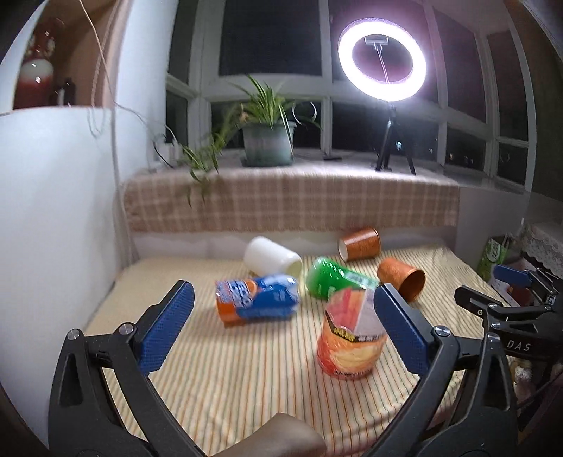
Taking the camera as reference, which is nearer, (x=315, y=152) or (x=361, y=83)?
(x=361, y=83)

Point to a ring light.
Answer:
(382, 63)

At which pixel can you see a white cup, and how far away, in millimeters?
[271,257], 378 millimeters

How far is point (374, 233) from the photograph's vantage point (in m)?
0.461

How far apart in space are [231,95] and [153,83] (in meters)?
0.568

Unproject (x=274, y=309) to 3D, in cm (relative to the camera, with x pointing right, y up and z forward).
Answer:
(-1.2, -12.8, 29.8)

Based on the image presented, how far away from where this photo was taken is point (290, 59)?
963mm

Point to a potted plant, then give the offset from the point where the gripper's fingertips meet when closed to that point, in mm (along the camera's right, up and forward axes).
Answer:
(267, 137), offset (-35, 244, 377)

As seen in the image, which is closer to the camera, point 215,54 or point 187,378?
point 187,378

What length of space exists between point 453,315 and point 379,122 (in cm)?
119.9

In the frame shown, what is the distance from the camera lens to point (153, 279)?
39.7cm

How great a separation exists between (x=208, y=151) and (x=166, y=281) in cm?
28.0

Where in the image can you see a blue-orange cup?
[257,299]

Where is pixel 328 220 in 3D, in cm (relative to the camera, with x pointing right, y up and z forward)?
(10.4, 0.5, 48.7)

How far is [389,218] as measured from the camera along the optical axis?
49.5 cm

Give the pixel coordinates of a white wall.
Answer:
[60,211]

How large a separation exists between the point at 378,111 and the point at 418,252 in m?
1.007

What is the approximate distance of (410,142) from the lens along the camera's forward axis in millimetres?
1190

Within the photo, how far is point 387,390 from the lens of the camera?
0.598ft

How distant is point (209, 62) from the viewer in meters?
0.906

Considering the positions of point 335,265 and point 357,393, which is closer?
point 357,393

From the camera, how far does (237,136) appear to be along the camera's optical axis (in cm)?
115.7

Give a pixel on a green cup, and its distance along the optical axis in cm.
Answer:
[331, 280], 33.4 cm
